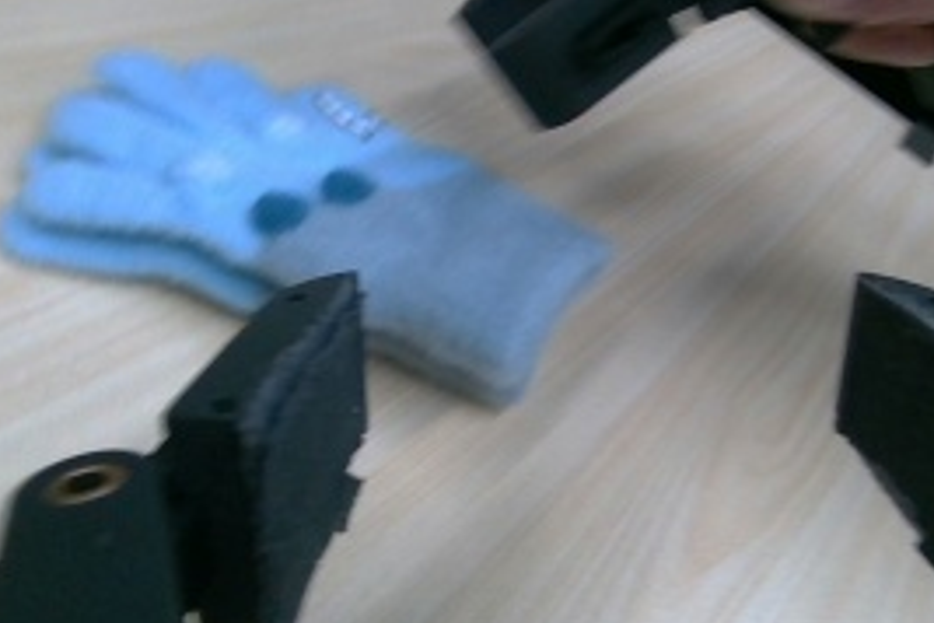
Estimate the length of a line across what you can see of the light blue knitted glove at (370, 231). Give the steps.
Physical size ~ 13.3 cm
Endpoints: (50, 133), (575, 295)
Size in the image = sqrt((575 - 50)**2 + (295 - 133)**2) = 549 px
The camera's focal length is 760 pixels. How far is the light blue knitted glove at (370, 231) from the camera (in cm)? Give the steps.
Distance from the camera = focal length * physical size / size in the image = 760 * 13.3 / 549 = 18.4 cm
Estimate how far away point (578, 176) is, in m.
0.271
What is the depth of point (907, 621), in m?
0.194
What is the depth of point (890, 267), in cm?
31.7
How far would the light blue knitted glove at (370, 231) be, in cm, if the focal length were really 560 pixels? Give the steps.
Distance from the camera = focal length * physical size / size in the image = 560 * 13.3 / 549 = 13.6 cm
